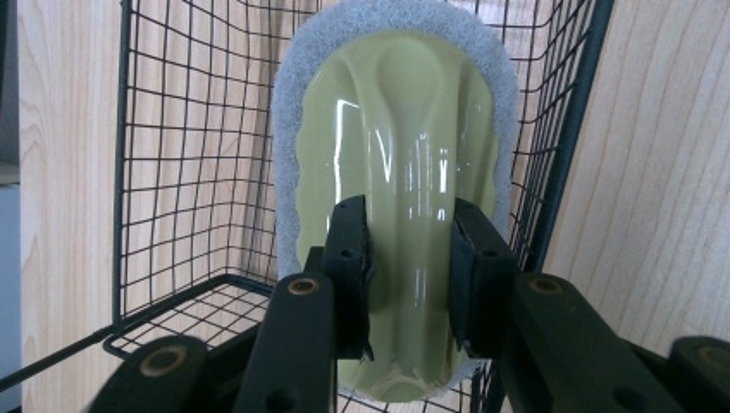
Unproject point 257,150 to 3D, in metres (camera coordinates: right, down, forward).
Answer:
(-0.060, -0.031, 0.206)

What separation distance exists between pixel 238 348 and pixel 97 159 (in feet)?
0.823

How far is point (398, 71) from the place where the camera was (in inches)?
3.41

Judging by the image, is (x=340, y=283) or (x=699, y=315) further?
(x=699, y=315)

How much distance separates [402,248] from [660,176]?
0.132 metres

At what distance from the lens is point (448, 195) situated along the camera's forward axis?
0.284 feet

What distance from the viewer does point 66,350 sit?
0.424 ft

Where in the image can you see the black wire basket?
(173,129)

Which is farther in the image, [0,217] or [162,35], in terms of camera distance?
[0,217]

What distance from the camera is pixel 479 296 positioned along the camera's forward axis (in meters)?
0.077

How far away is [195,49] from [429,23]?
0.511 feet

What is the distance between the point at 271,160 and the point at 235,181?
27 mm

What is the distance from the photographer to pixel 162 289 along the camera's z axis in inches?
9.85

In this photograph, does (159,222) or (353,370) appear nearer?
(353,370)

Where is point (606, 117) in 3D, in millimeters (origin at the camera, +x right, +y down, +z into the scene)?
(101, -37, 155)

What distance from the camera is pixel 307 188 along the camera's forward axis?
0.115 m

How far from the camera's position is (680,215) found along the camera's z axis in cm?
15.2

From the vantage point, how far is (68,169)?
0.864ft
